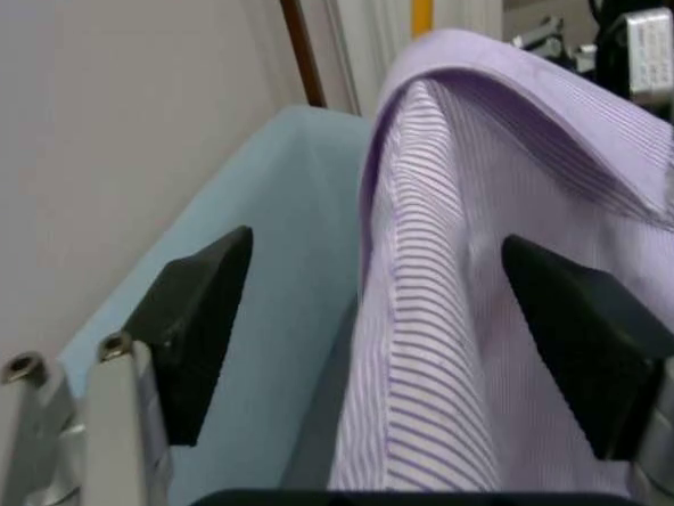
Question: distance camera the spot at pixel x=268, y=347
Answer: I'd estimate 709 mm.

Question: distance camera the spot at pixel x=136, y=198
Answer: I'd estimate 614 mm.

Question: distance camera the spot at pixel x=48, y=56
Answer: I'd estimate 496 mm.

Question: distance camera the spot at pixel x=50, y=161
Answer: I'd estimate 501 mm.

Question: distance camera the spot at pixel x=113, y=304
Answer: I'd estimate 530 mm.

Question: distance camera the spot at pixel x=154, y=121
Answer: I'd estimate 637 mm.

